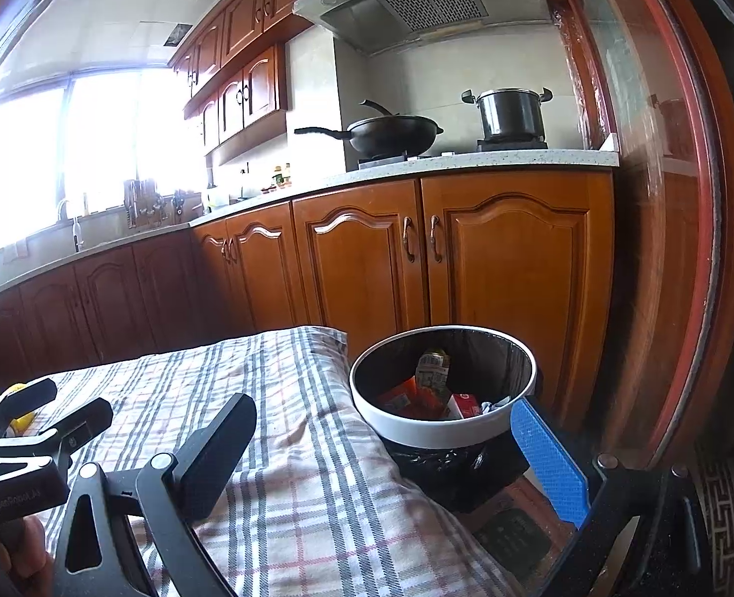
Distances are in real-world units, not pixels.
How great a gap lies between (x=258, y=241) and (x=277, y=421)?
0.937m

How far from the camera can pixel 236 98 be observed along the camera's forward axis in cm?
135.0

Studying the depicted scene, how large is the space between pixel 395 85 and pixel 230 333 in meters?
1.437

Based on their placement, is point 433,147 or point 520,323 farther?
point 433,147

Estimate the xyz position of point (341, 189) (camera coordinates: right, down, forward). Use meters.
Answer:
(-0.072, -0.303, 0.819)

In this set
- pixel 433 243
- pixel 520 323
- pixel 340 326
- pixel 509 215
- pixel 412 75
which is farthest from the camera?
pixel 412 75

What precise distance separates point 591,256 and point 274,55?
5.190 feet

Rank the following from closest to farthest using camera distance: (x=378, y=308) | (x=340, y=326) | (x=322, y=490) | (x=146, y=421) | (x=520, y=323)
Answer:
(x=322, y=490), (x=146, y=421), (x=520, y=323), (x=378, y=308), (x=340, y=326)

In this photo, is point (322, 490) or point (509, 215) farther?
point (509, 215)

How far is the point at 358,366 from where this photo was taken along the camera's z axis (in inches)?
13.32

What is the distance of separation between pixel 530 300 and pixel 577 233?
0.187 metres

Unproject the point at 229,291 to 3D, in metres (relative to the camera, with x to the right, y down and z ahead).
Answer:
(-0.643, -0.034, 1.336)

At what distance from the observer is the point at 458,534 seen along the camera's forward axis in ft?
0.525

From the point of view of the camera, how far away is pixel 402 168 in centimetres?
68.2

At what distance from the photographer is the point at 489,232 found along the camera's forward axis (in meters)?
0.634

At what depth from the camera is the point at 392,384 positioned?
38.2 cm

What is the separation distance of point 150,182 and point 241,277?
1085 millimetres

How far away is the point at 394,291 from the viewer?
0.824 m

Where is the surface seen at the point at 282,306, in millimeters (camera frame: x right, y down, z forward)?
(-317, 28, 1127)

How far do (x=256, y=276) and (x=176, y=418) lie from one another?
929 mm

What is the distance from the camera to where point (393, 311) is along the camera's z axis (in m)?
0.846

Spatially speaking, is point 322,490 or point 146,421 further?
point 146,421

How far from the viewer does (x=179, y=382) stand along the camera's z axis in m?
0.376
